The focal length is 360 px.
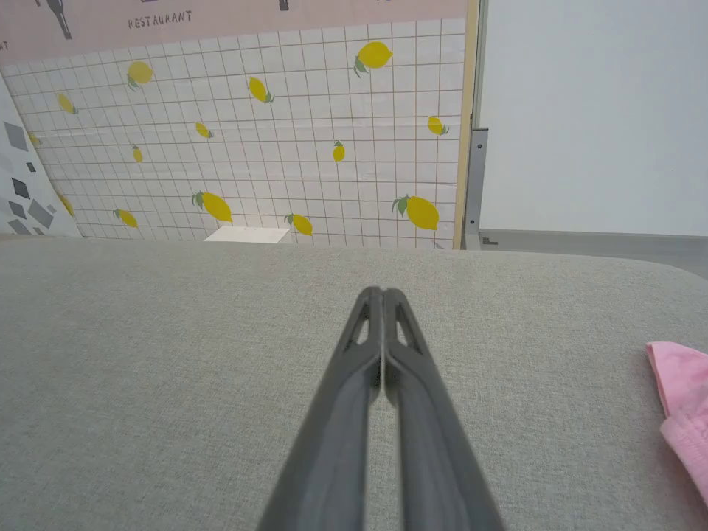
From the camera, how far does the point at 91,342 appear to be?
0.986 feet

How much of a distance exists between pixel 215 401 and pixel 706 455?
274 mm

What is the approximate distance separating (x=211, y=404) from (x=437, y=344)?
0.533 ft

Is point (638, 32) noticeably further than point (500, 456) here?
Yes

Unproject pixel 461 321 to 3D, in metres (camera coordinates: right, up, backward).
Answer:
(0.088, -0.046, -0.294)

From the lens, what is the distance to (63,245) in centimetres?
49.6

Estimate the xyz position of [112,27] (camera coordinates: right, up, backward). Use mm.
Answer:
(-514, 507, -774)

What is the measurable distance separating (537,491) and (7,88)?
52.96 inches

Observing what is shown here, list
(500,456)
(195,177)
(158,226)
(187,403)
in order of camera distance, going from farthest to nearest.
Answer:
1. (158,226)
2. (195,177)
3. (187,403)
4. (500,456)

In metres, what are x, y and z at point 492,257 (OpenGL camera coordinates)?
(0.146, 0.009, -0.379)

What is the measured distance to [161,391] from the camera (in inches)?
9.89

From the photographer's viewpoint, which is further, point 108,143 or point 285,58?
point 108,143

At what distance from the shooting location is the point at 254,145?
2.752 feet

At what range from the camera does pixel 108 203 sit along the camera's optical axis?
1.039 m

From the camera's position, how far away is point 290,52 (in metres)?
0.716

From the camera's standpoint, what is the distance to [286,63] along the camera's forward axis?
2.389ft

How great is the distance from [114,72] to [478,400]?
1.007 m

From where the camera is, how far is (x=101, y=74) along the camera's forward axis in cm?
83.8

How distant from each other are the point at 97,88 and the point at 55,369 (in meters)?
0.848

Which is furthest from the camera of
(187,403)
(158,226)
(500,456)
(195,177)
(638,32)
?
(158,226)

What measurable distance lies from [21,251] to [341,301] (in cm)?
47.1

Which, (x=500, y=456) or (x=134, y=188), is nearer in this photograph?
(x=500, y=456)

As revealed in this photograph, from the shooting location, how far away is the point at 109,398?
0.820 ft
